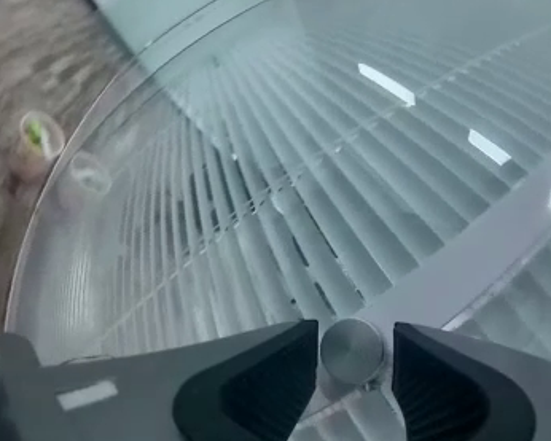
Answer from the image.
the small round metal knob near (355, 351) or the point at (174, 188) nearer to camera
Answer:
the small round metal knob near (355, 351)
Which has the lower depth value, the point at (249, 228) or the point at (188, 72)?
Answer:
the point at (249, 228)
How far does the point at (150, 172) lie from the point of view of this shot? Roughly is fine.
Answer:
41 centimeters
is the camera less than 50 centimeters away from the point at (246, 78)
Reply YES or NO.
Answer:
YES
